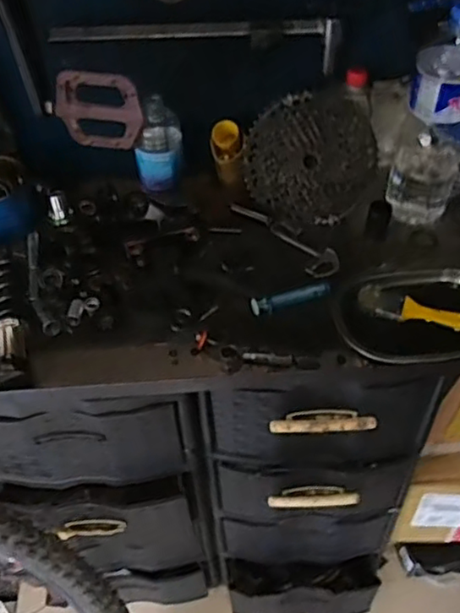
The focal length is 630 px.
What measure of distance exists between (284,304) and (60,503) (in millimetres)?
475

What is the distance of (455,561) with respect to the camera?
1478 millimetres

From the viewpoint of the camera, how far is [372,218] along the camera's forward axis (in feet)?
3.075

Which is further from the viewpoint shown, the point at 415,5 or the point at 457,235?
the point at 457,235

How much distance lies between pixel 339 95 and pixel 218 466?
589 mm

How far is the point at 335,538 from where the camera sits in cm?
117.8

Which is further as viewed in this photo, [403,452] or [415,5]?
[403,452]

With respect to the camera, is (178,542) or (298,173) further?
(178,542)

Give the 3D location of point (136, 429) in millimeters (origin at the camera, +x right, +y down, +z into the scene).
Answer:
(-126, 166, 850)

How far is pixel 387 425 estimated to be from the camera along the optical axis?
0.925 m

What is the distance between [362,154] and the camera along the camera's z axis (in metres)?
0.927

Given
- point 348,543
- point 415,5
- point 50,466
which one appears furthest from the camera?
point 348,543

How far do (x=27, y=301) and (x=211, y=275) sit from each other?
25.6 centimetres

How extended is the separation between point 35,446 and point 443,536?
34.48 inches

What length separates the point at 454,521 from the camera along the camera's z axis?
118.9cm

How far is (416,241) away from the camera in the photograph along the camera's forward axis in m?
0.952

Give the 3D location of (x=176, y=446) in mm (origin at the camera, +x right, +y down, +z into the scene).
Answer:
(-77, 201, 906)

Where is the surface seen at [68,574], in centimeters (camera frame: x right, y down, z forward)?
(-24.3, 40.5, 95.0)

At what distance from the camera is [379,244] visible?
3.127 feet

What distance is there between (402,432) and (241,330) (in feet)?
1.029

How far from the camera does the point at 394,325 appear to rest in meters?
0.820

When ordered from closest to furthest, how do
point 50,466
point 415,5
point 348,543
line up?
1. point 415,5
2. point 50,466
3. point 348,543

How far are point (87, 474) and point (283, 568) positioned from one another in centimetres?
59.1
